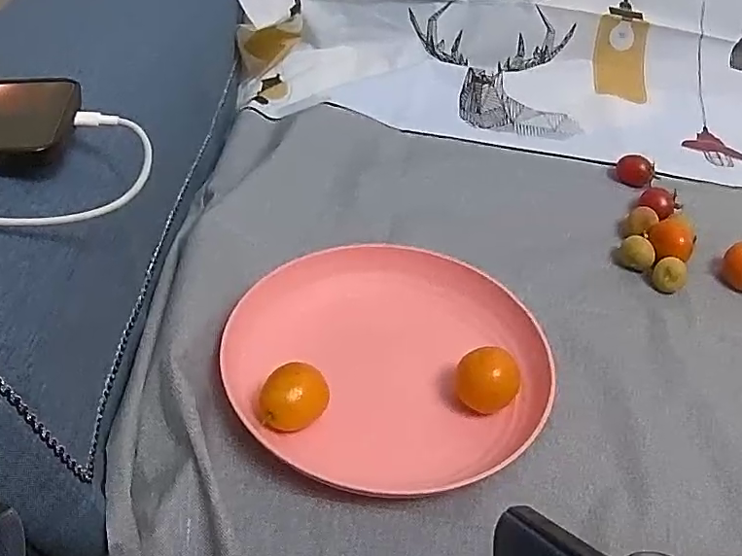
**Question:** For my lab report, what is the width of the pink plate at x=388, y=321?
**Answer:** Approximately 19.9 cm.

